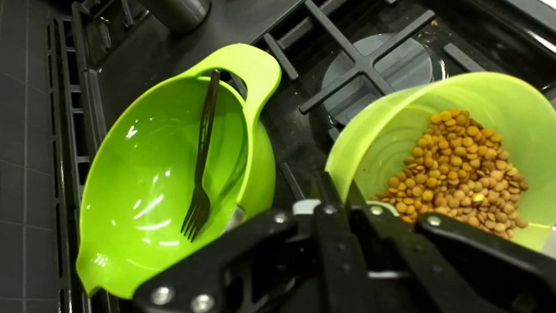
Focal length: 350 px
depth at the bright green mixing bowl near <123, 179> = 33 cm
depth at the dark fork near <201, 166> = 32 cm
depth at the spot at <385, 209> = 13 cm
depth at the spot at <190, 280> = 9 cm
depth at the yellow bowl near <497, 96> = 18 cm
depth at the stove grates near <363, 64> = 34 cm
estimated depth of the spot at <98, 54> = 63 cm
